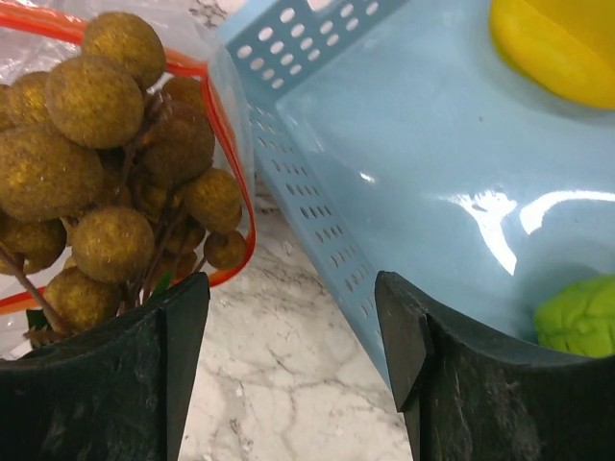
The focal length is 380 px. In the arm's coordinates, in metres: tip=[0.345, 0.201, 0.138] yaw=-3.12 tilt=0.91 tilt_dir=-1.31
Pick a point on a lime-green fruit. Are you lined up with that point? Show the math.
Lime-green fruit: pixel (575, 322)
Going straight down, the gripper lands at: (317, 268)
Offset right in the picture ≈ 0.123 m
Offset up in the picture ≈ -0.028 m
Picture right, in the arm's axes = (cos(yaw), sin(yaw)) = (cos(-3.12), sin(-3.12)) = (-1.000, -0.022)
Picture up, in the arm's axes = (-sin(yaw), cos(yaw)) = (0.022, -1.000)
Move = offset right × picture right + offset up × picture up = 0.123 × (-1.000, -0.022) + (-0.028) × (0.022, -1.000) = (-0.124, 0.025) m
New position = tip + move = (0.345, 0.201) + (-0.124, 0.025) = (0.221, 0.226) m
Distance to move = √((-0.124)² + 0.025²) = 0.126 m
Lined up (within 0.02 m)? 0.126 ≥ 0.02, so no
